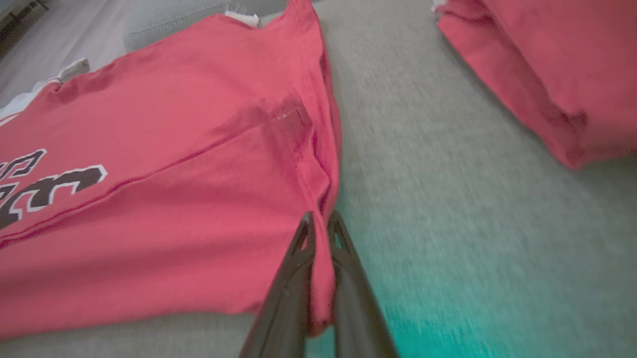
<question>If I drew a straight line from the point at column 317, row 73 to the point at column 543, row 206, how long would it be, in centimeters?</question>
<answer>12.5 centimeters</answer>
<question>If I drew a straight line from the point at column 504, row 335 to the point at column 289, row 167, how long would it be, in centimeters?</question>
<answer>10.5 centimeters</answer>
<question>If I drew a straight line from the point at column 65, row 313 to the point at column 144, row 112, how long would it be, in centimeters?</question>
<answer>12.7 centimeters</answer>
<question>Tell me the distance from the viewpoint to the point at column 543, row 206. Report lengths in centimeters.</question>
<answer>9.6 centimeters</answer>
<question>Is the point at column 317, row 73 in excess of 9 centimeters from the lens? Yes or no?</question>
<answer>Yes</answer>
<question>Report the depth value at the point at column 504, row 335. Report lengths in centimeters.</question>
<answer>8.1 centimeters</answer>
